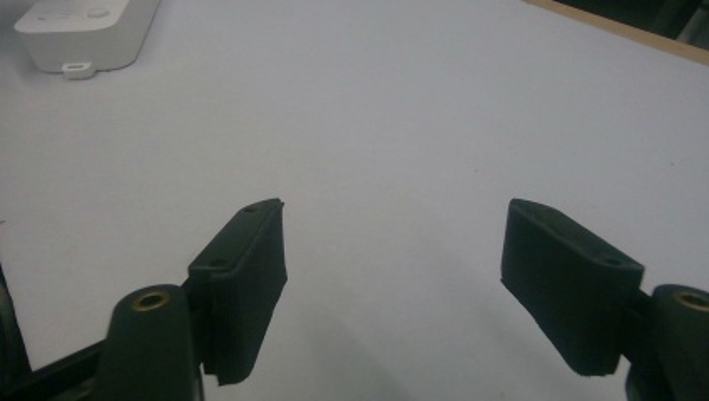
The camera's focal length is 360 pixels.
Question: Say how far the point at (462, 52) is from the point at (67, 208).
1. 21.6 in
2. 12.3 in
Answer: 2.

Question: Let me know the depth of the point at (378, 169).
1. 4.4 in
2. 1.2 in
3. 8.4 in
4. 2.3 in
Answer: 3.

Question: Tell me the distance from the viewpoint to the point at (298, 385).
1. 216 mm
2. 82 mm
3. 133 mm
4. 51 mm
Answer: 3.

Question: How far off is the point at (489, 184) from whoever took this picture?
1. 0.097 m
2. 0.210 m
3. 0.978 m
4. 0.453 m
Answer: 2.

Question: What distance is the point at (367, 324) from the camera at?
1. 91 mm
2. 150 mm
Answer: 2.

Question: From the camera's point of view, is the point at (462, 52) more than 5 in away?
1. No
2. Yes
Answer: 2.

